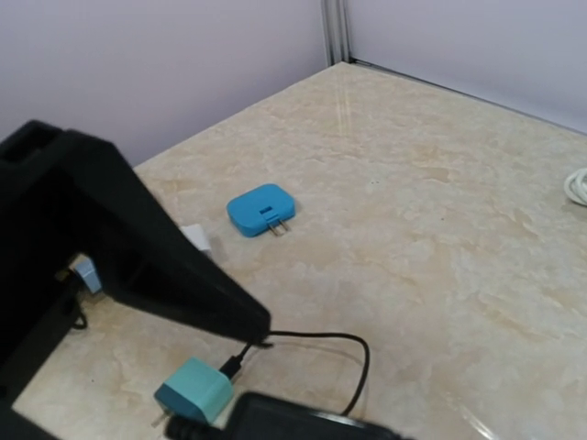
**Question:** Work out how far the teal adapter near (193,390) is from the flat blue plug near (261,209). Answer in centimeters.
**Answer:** About 22.0 cm, straight-line.

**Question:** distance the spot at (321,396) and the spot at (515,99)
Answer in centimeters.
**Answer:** ~52.7 cm

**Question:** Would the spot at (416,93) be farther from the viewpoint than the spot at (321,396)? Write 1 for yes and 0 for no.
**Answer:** 1

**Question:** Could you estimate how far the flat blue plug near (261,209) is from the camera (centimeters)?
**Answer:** It's 49.2 cm away.

